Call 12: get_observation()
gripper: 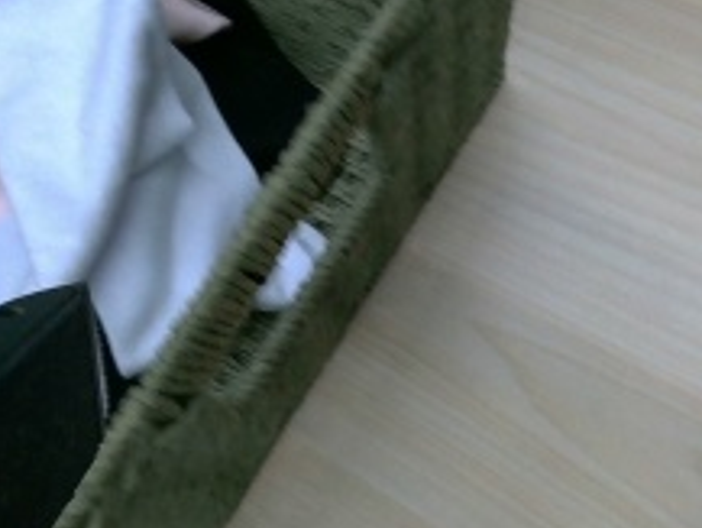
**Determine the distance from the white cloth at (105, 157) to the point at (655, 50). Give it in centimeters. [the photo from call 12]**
21.4 centimeters

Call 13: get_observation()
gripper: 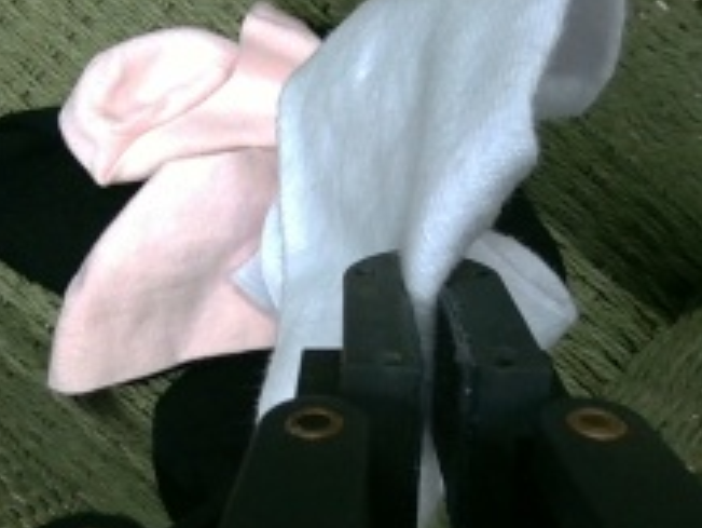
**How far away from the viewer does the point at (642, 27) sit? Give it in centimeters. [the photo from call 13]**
19.6 centimeters

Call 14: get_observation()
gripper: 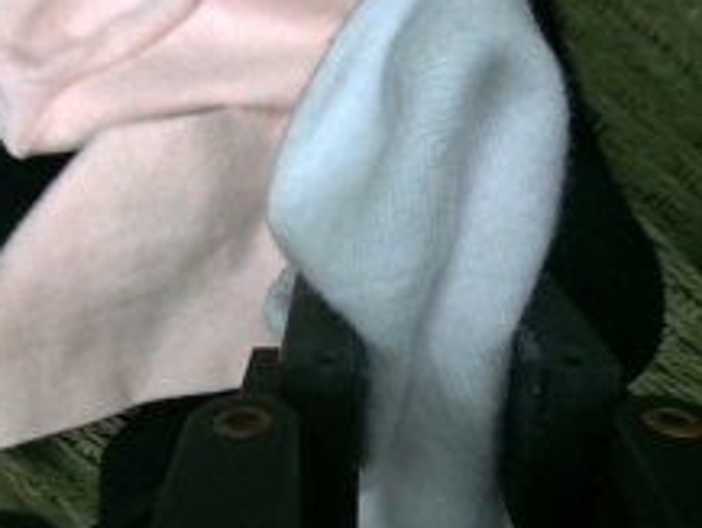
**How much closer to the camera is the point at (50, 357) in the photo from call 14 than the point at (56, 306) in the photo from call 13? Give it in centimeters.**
10.8 centimeters

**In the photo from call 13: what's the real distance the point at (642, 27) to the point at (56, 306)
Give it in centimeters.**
23.8 centimeters

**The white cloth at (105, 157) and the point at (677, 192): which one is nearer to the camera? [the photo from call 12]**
the white cloth at (105, 157)

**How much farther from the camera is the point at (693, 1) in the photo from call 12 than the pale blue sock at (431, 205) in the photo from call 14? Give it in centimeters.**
20.9 centimeters

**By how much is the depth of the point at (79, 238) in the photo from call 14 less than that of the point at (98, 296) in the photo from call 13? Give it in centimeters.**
7.8 centimeters

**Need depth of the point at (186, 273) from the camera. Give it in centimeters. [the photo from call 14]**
18.2 centimeters

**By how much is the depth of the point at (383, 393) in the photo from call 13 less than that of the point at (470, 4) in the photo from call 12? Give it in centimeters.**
12.1 centimeters

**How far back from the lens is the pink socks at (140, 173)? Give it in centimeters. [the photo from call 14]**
16.9 centimeters

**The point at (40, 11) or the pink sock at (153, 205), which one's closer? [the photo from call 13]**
the pink sock at (153, 205)

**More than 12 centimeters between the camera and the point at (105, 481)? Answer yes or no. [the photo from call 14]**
yes

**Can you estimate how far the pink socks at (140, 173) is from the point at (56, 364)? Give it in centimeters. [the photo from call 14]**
5.6 centimeters

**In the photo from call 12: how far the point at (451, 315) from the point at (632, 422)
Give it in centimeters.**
7.2 centimeters

